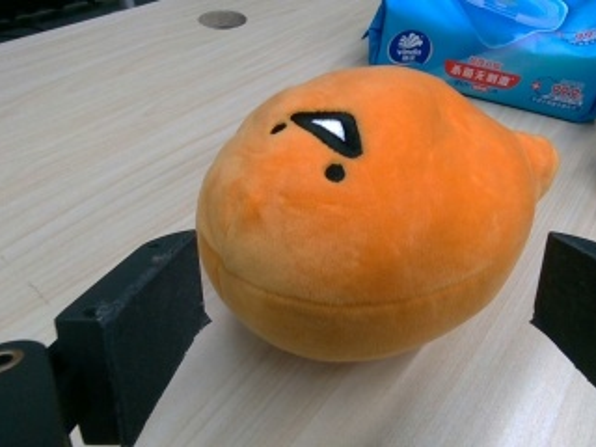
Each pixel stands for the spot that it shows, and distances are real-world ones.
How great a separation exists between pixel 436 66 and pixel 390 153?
250 millimetres

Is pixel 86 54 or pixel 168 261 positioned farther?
pixel 86 54

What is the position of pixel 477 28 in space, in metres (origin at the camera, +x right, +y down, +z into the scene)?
(0.140, -0.152, 0.302)

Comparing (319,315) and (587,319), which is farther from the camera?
(319,315)

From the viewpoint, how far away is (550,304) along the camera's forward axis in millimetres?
89

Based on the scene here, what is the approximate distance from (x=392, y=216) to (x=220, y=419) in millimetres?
113

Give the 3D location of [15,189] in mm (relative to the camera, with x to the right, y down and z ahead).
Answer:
(-168, -21, 257)

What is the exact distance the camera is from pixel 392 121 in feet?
0.412

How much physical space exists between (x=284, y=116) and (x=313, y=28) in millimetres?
339

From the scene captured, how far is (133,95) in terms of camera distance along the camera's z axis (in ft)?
1.077

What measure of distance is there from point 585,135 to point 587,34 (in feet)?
0.255

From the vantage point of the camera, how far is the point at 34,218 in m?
0.241

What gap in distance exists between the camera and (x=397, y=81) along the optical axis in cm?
13.9

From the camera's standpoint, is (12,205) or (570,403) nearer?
(570,403)

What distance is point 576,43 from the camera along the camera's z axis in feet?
0.959

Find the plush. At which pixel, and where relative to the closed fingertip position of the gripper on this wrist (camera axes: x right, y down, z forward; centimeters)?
(367,215), offset (0.1, -1.0, 0.3)

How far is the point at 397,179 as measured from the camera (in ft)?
0.389

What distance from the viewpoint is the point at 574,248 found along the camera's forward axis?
8.1cm
